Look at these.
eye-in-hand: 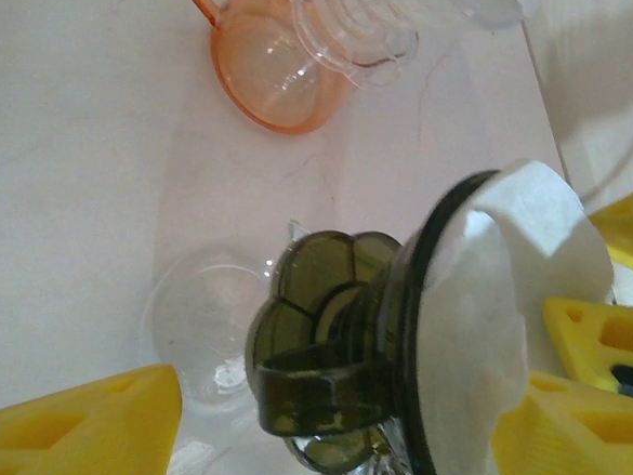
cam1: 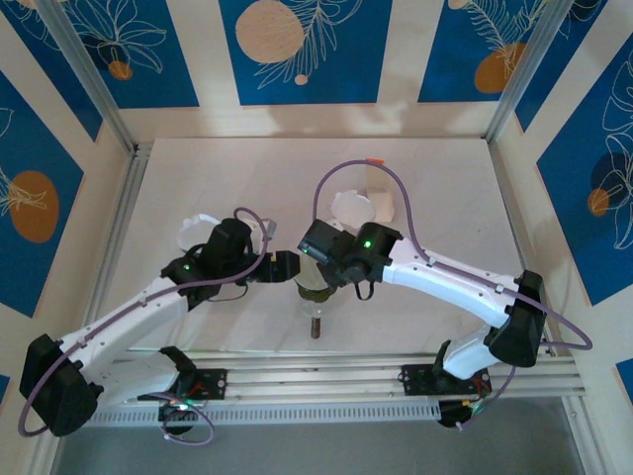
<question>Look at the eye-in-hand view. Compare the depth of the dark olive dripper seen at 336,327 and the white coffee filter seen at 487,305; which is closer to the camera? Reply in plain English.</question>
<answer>Looking at the dark olive dripper seen at 336,327 and the white coffee filter seen at 487,305, what sits nearer the lens is the white coffee filter.</answer>
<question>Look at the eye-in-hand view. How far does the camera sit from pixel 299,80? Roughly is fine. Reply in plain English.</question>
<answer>From the lens, pixel 299,80 is about 13 inches away.</answer>
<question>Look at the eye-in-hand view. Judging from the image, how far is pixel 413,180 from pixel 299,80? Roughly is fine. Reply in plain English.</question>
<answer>The estimated distance from pixel 299,80 to pixel 413,180 is 6 inches.</answer>
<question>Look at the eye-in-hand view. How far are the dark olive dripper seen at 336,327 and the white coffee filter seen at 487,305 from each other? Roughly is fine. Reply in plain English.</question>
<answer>As the crow flies, the dark olive dripper seen at 336,327 to the white coffee filter seen at 487,305 is 3 inches.</answer>
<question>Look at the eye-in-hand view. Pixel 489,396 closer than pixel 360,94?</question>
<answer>yes</answer>
